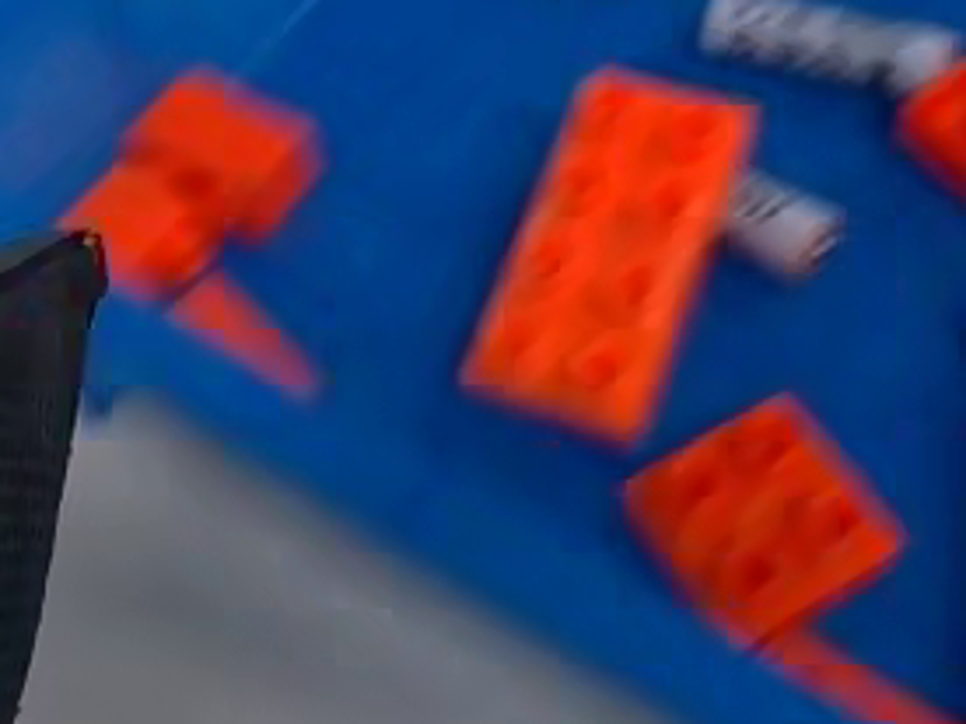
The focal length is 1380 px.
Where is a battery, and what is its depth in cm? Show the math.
Position in the image: (778, 229)
Endpoints: (731, 207), (830, 251)
Size in pixels = √((830 − 731)² + (251 − 207)²) = 108 px
True size ≈ 1.8 cm
Depth = focal length × true size / size in pixels = 1380 × 1.8 / 108 = 23.0 cm
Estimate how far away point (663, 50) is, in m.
0.269
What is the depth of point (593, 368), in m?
0.213
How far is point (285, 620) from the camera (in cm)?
20.9
